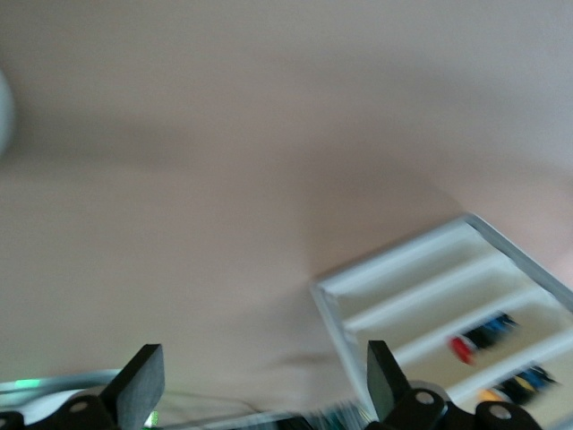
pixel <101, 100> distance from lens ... 0.309m
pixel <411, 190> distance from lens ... 0.490m
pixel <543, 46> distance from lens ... 0.412m
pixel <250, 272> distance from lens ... 0.493m
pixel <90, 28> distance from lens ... 0.276m
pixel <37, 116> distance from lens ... 0.302m
